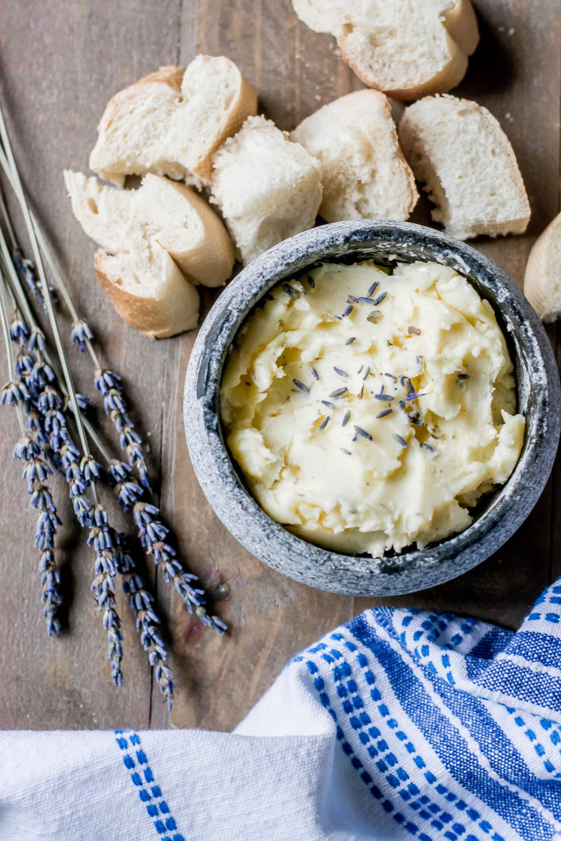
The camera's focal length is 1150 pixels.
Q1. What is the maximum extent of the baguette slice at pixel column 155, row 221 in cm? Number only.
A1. 5.7

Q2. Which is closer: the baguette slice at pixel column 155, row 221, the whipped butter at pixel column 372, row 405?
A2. whipped butter

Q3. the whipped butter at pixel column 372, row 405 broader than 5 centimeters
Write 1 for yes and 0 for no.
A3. 1

